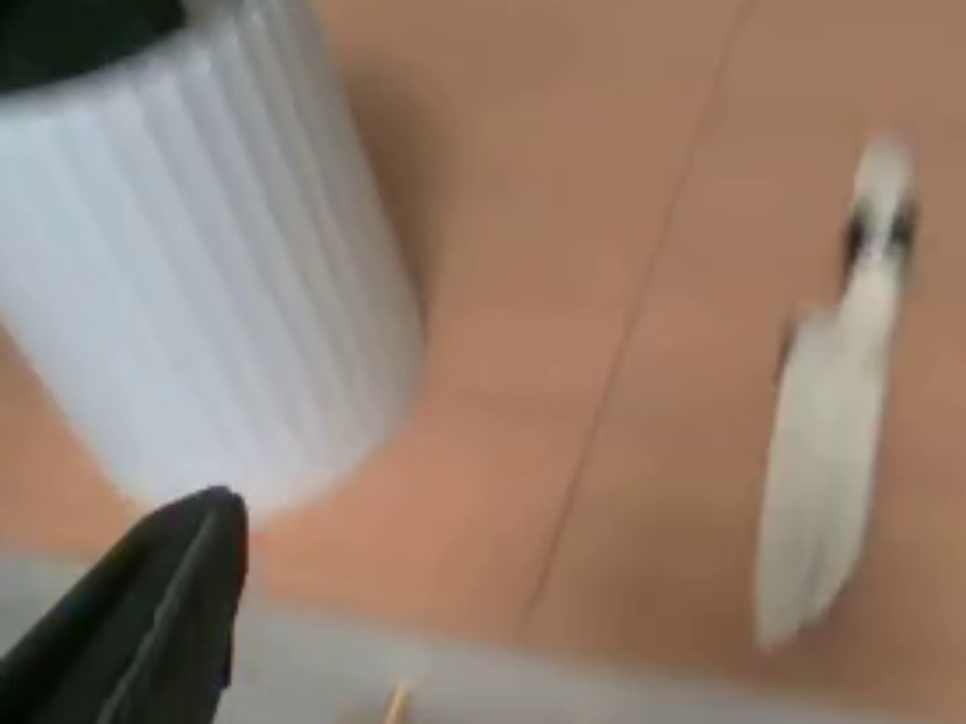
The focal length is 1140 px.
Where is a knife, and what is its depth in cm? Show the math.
Location: (831, 407)
Opposite edges: (777, 385), (884, 402)
Apparent span = √((884 − 777)² + (402 − 385)²) = 108 px
Real span ≈ 4.1 cm
Depth = focal length × real span / apparent span = 1140 × 4.1 / 108 = 43.3 cm
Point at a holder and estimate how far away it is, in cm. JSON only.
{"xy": [148, 215], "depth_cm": 35.5}
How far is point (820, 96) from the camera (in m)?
0.534
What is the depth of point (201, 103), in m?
0.348
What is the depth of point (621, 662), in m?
0.401
